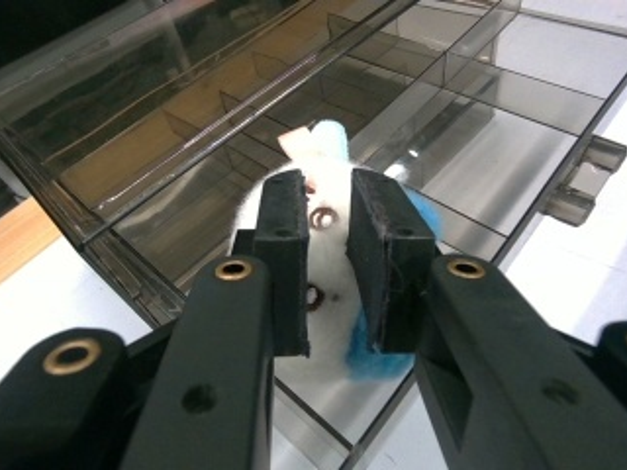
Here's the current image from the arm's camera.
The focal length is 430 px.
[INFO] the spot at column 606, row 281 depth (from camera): 19 centimetres.
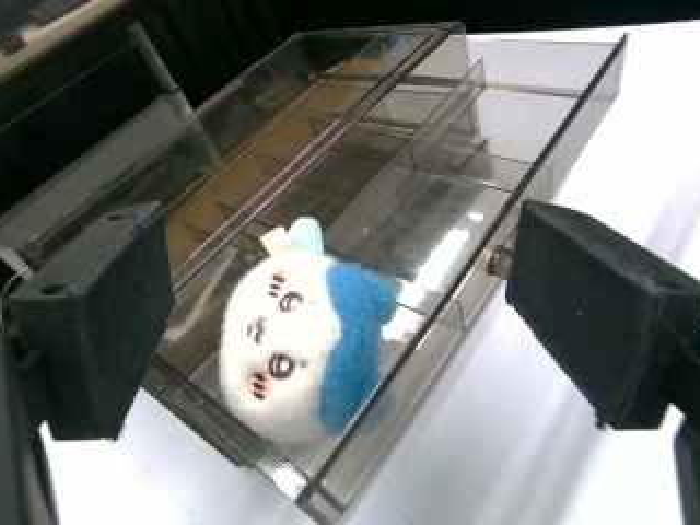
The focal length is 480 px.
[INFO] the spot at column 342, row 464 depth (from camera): 13 centimetres.
